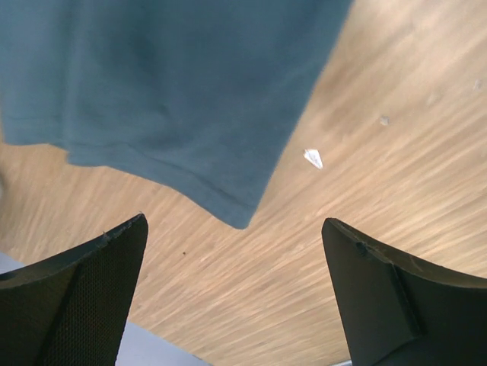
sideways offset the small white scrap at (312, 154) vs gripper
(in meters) Right: 0.048 meters.
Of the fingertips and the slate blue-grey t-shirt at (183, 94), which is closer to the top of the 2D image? The slate blue-grey t-shirt at (183, 94).
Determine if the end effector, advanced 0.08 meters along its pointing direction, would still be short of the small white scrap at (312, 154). No.
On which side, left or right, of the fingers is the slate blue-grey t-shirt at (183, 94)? Left.
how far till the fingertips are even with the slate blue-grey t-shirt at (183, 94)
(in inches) Approx. 3.1 inches.
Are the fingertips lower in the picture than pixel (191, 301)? No.
